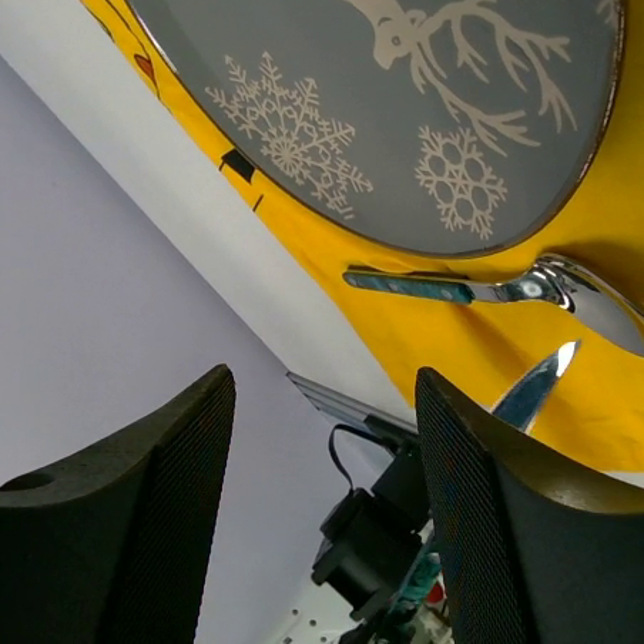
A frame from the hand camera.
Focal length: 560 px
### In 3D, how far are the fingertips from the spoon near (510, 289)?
Distance from the fingertips to the spoon near (510, 289): 112 millimetres.

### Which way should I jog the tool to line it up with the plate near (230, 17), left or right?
To line up with the plate near (230, 17), the gripper must shift left.

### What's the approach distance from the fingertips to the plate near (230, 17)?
The approach depth from the fingertips to the plate near (230, 17) is about 144 millimetres.

